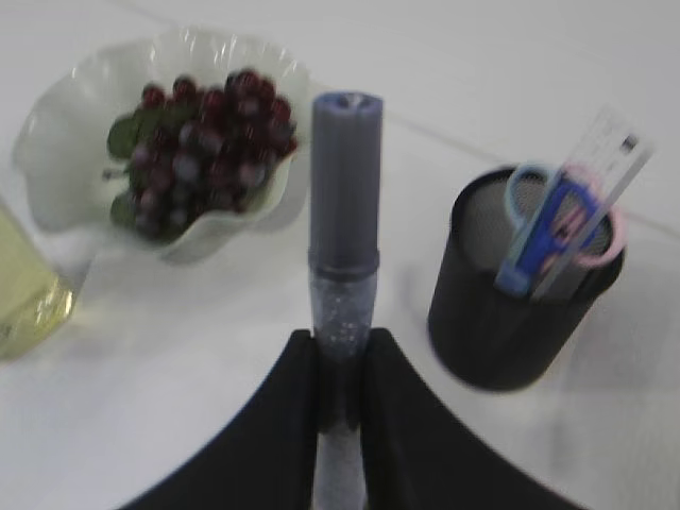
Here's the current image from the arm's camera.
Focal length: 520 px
Query: Estimate how far from the lens the ruler at (595,187) is.
Result: 9.7 in
Query: Give me the depth of the spot at (563,469).
Result: 11.3 in
Query: Next: depth of the spot at (599,70) minus depth of the spot at (368,444).
Result: 15.1 in
Query: Now determine: the spot at (594,387) or the blue-handled scissors at (545,223), which is farther from the camera?
Result: the spot at (594,387)
Query: Need to know how much deeper the spot at (281,104) is than the spot at (128,451).
Result: 2.6 in
